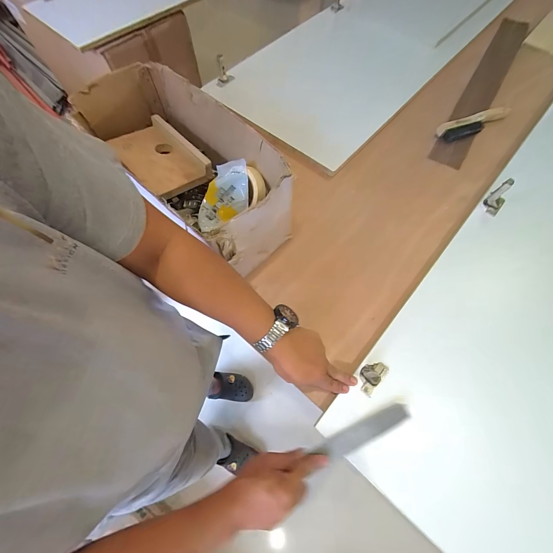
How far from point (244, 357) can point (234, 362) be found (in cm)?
4.9

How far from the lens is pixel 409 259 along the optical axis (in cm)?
56.3

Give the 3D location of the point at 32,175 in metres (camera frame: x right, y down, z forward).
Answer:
(-0.171, -0.071, 0.184)

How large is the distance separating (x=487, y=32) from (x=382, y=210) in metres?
0.94

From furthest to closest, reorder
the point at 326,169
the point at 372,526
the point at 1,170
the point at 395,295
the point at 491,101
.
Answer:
1. the point at 372,526
2. the point at 491,101
3. the point at 326,169
4. the point at 395,295
5. the point at 1,170

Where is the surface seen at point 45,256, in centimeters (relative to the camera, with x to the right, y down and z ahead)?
(-16.4, -1.4, 18.7)

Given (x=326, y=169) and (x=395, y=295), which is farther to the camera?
(x=326, y=169)

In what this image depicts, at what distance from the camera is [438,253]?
1.891ft

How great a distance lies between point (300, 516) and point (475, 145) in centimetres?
144.5

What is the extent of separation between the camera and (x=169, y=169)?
21.64 inches

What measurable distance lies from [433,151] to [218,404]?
1198 millimetres

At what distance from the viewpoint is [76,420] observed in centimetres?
20.8

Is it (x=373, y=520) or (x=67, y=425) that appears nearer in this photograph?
(x=67, y=425)

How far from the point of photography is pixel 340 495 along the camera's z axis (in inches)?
42.74

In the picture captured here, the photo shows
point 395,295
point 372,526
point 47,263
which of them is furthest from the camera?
point 372,526

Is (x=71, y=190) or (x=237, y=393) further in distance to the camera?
(x=237, y=393)

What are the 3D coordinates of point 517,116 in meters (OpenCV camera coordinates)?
(0.716, -0.474, 0.782)

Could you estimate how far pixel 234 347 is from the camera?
46.37 inches

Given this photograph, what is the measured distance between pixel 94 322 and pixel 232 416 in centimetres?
105.5

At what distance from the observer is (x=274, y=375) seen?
117.5 centimetres

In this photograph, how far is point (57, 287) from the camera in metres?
0.20

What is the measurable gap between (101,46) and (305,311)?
145.0 centimetres

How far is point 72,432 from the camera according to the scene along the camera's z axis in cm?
20.6
